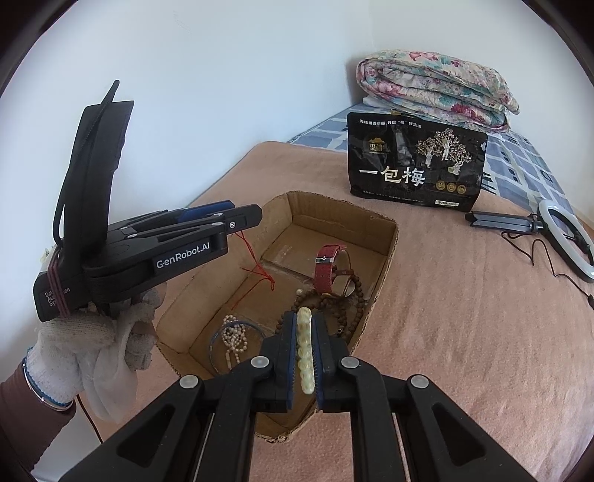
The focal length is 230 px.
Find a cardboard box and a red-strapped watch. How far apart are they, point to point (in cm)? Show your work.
Cardboard box: pixel (300, 221), depth ≈ 34.3 cm
Red-strapped watch: pixel (326, 256), depth ≈ 22.1 cm
Difference in the image plane ≈ 5.9 cm
Depth difference = 34.3 - 22.1 = 12.2 cm
Straight-line distance = √(difference in the image plane² + depth difference²) = √(5.9² + 12.2²) = 13.6 cm
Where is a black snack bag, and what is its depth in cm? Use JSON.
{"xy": [411, 159], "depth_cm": 30.9}
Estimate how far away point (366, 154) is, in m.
0.328
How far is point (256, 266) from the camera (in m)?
0.309
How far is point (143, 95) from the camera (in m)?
0.260
